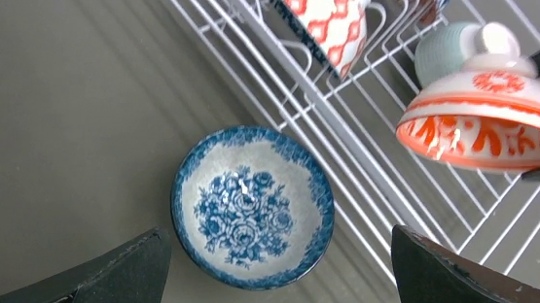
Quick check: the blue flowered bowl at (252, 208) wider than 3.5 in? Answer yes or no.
Yes
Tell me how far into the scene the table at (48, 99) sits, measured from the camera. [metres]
About 0.296 m
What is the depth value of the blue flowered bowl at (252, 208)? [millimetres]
About 313 mm
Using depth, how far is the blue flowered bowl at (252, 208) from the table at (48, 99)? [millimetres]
About 183 mm
